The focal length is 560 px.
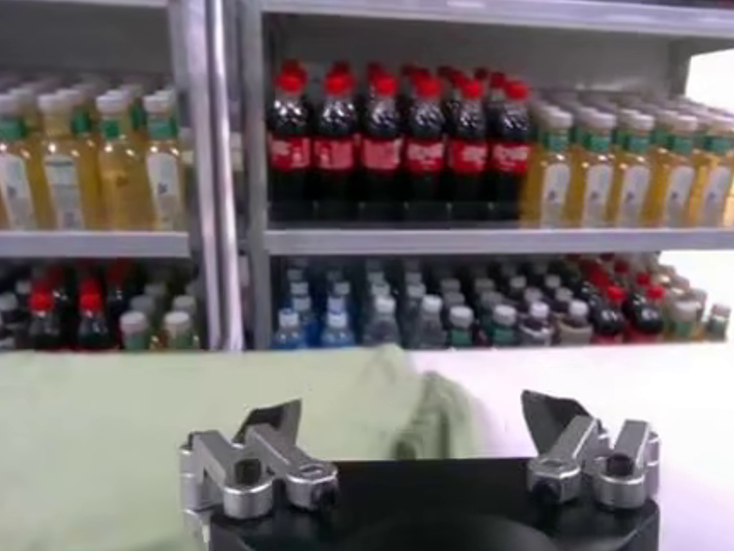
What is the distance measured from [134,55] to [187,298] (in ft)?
1.623

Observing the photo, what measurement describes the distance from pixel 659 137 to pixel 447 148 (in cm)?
36.7

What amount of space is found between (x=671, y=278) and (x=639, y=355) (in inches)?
33.22

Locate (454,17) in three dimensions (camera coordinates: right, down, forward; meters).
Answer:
(0.132, -0.387, 0.839)

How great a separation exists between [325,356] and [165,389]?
10.4cm

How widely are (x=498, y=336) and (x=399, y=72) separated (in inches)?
23.14

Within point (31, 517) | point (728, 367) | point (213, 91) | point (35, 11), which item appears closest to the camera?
point (31, 517)

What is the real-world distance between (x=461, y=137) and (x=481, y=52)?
0.375 m

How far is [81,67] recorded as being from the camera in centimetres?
111.8

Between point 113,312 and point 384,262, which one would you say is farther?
point 384,262

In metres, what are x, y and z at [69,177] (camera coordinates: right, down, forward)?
(-0.448, -0.148, 0.871)

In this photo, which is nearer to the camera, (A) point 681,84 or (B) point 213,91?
(B) point 213,91

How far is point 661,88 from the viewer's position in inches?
49.11

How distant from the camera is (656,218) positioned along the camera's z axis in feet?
3.123

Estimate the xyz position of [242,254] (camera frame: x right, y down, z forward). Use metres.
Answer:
(-0.185, -0.031, 0.850)

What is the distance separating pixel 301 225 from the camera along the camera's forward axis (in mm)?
919

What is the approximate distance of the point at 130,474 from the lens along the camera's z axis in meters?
0.280

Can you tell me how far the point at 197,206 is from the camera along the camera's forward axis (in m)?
0.776

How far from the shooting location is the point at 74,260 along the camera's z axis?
1087mm

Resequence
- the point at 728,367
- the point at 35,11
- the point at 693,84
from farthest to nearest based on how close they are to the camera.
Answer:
the point at 693,84
the point at 35,11
the point at 728,367

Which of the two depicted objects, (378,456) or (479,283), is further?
(479,283)

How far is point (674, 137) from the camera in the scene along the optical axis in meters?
0.911

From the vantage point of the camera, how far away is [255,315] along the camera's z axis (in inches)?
35.83
